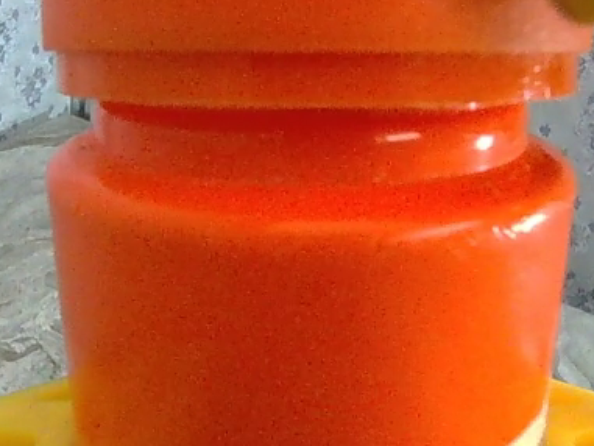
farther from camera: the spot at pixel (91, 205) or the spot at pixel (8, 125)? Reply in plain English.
It would be the spot at pixel (8, 125).

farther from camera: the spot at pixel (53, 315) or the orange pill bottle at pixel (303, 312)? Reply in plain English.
It would be the spot at pixel (53, 315).

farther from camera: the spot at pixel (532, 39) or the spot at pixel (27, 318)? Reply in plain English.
It would be the spot at pixel (27, 318).

